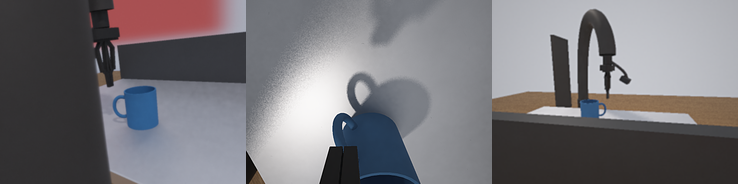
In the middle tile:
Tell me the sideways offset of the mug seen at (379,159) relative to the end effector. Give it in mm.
30 millimetres right
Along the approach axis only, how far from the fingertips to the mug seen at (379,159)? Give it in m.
0.026 metres
